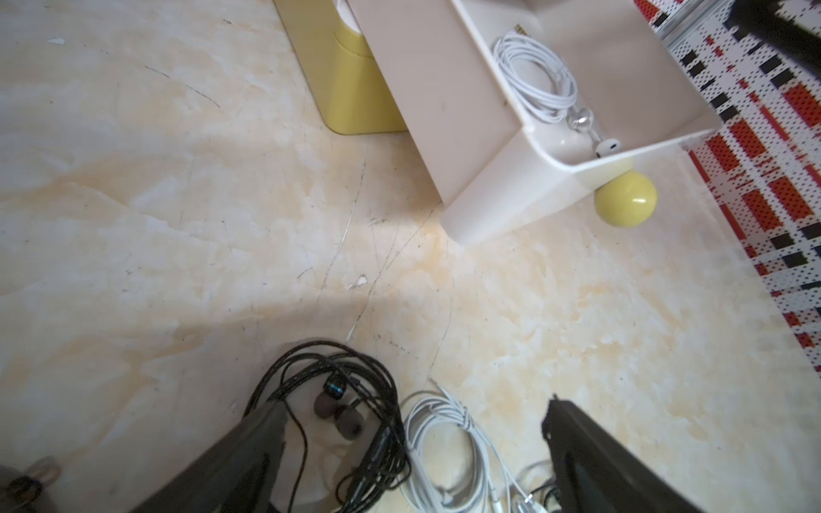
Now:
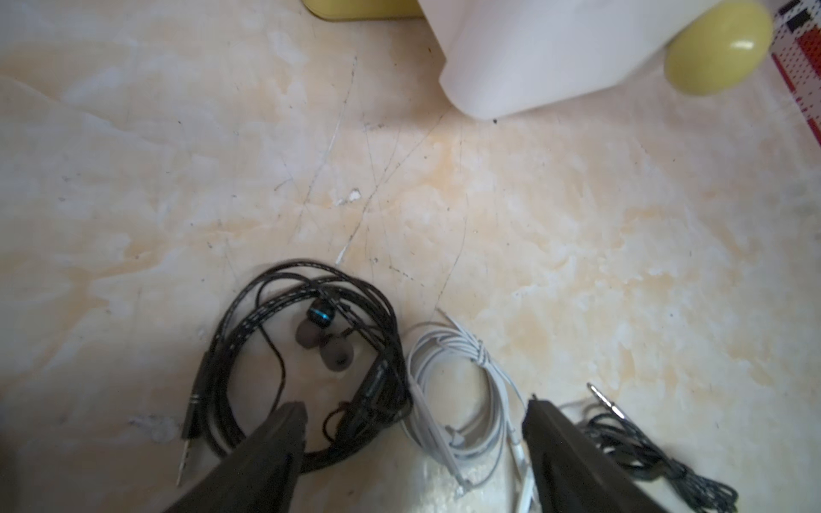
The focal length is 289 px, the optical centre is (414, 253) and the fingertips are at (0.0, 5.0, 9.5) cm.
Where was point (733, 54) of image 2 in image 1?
[635, 206]
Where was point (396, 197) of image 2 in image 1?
[396, 281]
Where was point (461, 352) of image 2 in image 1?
[449, 418]
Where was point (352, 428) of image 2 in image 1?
[359, 491]
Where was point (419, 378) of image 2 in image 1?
[416, 444]
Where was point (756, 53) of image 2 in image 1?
[648, 204]
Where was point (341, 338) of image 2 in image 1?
[351, 409]
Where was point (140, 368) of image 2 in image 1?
[180, 441]
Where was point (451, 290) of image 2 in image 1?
[440, 361]
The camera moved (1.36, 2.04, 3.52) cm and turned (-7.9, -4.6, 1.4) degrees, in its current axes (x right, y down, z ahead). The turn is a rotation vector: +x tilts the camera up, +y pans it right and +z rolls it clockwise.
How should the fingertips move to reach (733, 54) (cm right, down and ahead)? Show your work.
In image 1: (635, 206)
Lens distortion: small
With the camera's turn undone = (635, 206) rotated by (7.9, 4.6, -1.4) degrees = (681, 153)
Shift in y = 153 - 54 = 99 px
Pixels from centre = 153 - 253 = -100 px
Depth = (focal length * move down - pixels from centre * move ahead) / shift = (289 * 2.04 - (-100) * 3.52) / 99 = (589.56 - (-352)) / 99 = 941.56 / 99 = 9.5 cm
Right of the camera ~ 10.6 cm
Down from the camera ~ -6.2 cm
Offset = (right, down, depth) - fingertips = (10.6, -6.2, 9.5) - (0.0, 5.0, 9.5) = (10.6, -11.2, 0.0) cm
Between the fingers? no
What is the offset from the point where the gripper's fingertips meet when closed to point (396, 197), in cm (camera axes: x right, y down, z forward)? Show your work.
In image 1: (396, 281)
Lens distortion: small, but non-square pixels can throw off triangulation
Estimated depth ~ 16.4 cm
Right of the camera ~ -1.0 cm
Down from the camera ~ -3.0 cm
Offset = (right, down, depth) - fingertips = (-1.0, -3.0, 16.4) - (0.0, 5.0, 9.5) = (-1.0, -8.0, 6.9) cm
Between the fingers? no
